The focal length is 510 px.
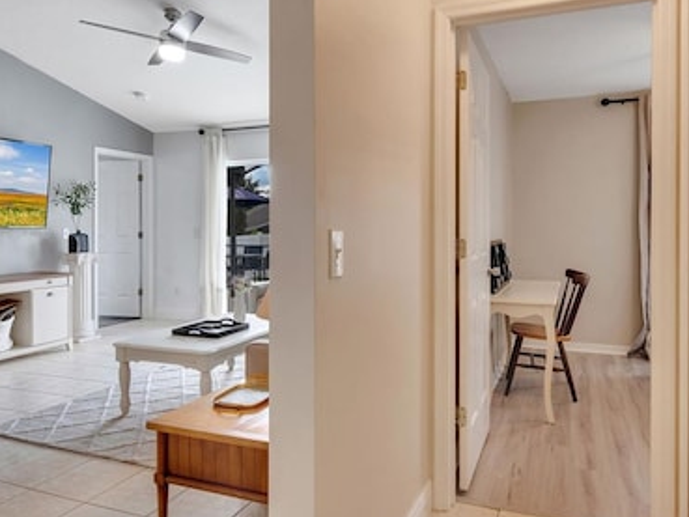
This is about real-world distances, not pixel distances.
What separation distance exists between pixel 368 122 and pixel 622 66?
128 inches

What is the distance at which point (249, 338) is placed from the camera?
10.9ft

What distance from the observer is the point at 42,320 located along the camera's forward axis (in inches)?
200

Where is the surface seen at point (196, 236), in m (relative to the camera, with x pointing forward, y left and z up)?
(6.64, 1.85, 0.31)

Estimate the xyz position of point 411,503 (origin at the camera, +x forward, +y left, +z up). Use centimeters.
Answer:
(204, -27, -93)

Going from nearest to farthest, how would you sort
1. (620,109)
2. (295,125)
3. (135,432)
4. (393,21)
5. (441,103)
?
(295,125) < (393,21) < (441,103) < (135,432) < (620,109)

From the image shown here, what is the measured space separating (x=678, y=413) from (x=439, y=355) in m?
0.89

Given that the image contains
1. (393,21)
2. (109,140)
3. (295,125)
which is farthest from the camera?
(109,140)

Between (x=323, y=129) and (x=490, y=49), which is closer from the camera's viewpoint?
(x=323, y=129)

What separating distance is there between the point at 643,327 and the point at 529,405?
73.5 inches

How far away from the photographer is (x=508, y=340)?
4.44 m

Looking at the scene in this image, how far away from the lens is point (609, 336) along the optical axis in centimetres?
478

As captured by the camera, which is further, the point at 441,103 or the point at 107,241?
the point at 107,241

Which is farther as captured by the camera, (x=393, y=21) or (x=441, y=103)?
(x=441, y=103)

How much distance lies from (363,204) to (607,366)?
12.4 feet

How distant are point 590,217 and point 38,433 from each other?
15.1ft

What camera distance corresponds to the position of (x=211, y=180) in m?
6.43

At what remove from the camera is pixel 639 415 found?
3.27 metres

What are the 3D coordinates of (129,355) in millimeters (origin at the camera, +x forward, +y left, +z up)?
(3203, 1267, -563)

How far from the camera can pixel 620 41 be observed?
3.29 metres

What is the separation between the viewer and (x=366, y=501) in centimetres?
161

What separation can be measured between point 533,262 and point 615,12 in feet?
8.59

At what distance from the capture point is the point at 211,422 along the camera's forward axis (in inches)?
71.0
